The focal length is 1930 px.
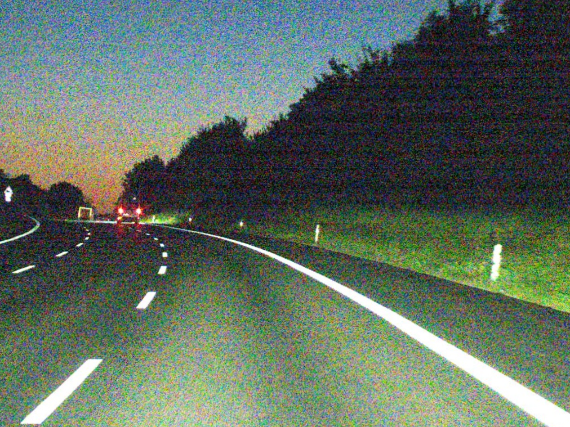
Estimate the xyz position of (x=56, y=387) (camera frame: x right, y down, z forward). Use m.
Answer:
(-2.03, 1.54, 17.09)

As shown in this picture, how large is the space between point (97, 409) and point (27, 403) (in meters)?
0.82

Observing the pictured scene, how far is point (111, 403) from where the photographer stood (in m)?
15.7

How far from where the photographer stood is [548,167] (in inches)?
2299

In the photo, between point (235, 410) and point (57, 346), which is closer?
point (235, 410)

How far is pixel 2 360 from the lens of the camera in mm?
20130

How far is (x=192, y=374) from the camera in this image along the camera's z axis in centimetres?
1864

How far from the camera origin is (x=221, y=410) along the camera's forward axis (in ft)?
49.6

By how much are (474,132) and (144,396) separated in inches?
2513

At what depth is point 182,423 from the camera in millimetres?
14189

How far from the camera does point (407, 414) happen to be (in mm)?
14964

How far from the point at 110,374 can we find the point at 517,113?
52.8 m

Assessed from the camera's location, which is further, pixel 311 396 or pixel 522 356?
pixel 522 356

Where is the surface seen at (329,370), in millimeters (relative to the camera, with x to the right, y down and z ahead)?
(436, 1537, 18985)

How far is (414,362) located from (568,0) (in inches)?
1978

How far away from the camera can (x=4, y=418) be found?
14.3 meters

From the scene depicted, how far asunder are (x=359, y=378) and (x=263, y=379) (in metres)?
0.91

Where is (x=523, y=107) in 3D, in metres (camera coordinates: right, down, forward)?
(8.78, -3.90, 71.09)

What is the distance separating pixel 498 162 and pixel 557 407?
53.3 meters

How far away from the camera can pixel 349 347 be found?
2245cm

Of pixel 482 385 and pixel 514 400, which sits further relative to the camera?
pixel 482 385

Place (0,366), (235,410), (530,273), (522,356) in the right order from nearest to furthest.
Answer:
1. (235,410)
2. (0,366)
3. (522,356)
4. (530,273)

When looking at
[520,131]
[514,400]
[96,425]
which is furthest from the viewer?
[520,131]
